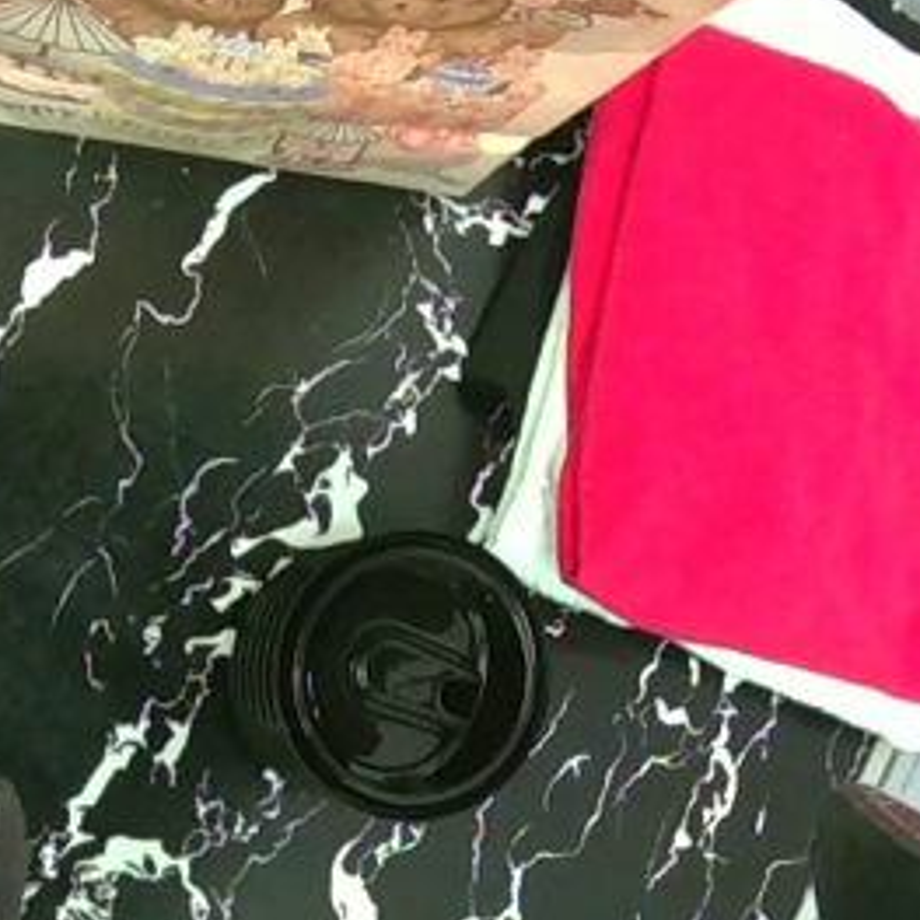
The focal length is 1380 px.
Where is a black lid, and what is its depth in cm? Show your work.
Position in the image: (411, 634)
Edge pixels: (416, 536), (416, 816)
Apparent size = 816 - 536 = 280 px
Actual size ~ 8.6 cm
Depth = focal length * actual size / apparent size = 1380 * 8.6 / 280 = 42.4 cm
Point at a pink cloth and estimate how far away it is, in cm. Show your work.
Position in the image: (823, 281)
Edge pixels: (766, 656), (853, 79)
Apparent size = sqrt((853 - 766)**2 + (656 - 79)**2) = 584 px
Actual size ~ 23.1 cm
Depth = focal length * actual size / apparent size = 1380 * 23.1 / 584 = 54.6 cm
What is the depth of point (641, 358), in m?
0.485
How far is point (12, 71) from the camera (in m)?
0.409
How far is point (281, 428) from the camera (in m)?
0.488
